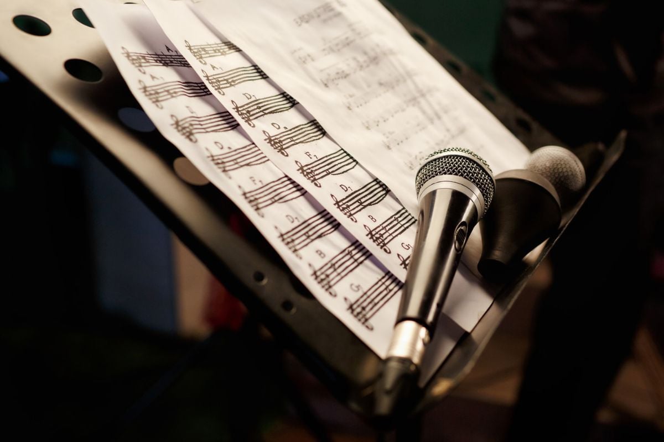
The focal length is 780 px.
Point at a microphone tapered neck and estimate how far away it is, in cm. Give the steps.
Pixel: (435, 252)
Opposite edges: (415, 321), (455, 189)
Size in the image = sqrt((455 - 415)**2 + (321 - 189)**2) = 138 px
Actual size ~ 9.3 cm
Depth = focal length * actual size / size in the image = 780 * 9.3 / 138 = 52.6 cm
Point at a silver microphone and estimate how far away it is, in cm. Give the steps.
Pixel: (432, 259)
Opposite edges: (386, 414), (466, 150)
Size in the image = sqrt((466 - 386)**2 + (414 - 150)**2) = 276 px
Actual size ~ 18.7 cm
Depth = focal length * actual size / size in the image = 780 * 18.7 / 276 = 52.8 cm
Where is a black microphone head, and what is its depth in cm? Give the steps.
Pixel: (458, 169)
Opposite edges: (422, 163), (494, 180)
Size in the image = sqrt((494 - 422)**2 + (180 - 163)**2) = 74 px
Actual size ~ 5.5 cm
Depth = focal length * actual size / size in the image = 780 * 5.5 / 74 = 58.0 cm
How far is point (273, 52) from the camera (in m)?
0.645
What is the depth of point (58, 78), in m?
0.546
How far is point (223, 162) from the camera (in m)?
0.540
